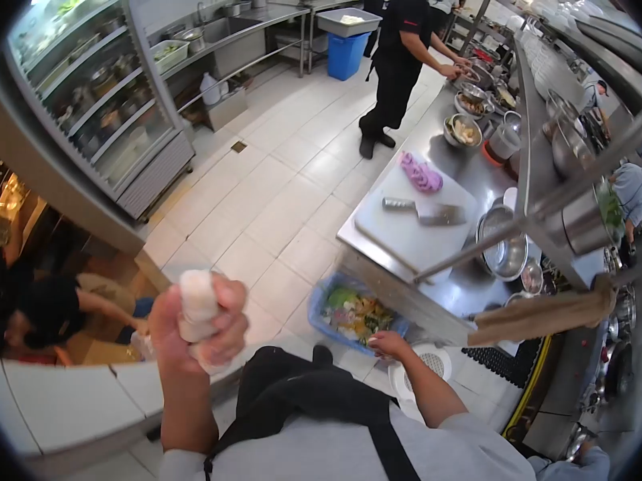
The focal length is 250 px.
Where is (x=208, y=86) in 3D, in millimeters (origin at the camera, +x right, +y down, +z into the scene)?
(-846, -1140, 1425)

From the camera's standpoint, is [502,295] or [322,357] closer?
[502,295]

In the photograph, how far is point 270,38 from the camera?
6.568ft

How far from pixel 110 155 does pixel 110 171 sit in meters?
0.112

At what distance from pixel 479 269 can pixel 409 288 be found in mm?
260

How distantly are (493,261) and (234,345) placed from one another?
32.69 inches

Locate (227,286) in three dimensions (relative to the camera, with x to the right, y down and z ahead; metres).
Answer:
(-0.080, 0.040, 0.200)

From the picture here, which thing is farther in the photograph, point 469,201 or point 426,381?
point 469,201

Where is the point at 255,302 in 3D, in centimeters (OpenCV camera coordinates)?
(-38.7, 37.0, 140.2)

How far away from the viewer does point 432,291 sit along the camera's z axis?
0.702m

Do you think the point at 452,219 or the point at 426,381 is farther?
the point at 452,219

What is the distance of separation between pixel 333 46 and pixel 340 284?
82.43 inches

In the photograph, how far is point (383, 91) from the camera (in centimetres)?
133.0

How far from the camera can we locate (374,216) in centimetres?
72.4

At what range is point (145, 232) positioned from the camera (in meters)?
1.462

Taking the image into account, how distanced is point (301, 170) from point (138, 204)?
121.5 cm

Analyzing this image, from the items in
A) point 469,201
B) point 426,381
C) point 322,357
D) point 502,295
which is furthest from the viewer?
point 322,357

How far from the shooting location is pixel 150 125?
116.9 cm

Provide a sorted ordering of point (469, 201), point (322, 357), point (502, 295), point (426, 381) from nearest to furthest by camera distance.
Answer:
point (426, 381), point (502, 295), point (469, 201), point (322, 357)

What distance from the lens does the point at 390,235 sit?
2.310 feet

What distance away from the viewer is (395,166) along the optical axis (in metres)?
0.799

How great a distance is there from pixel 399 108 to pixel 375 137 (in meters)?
0.474

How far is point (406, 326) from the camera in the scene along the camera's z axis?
1.030 metres
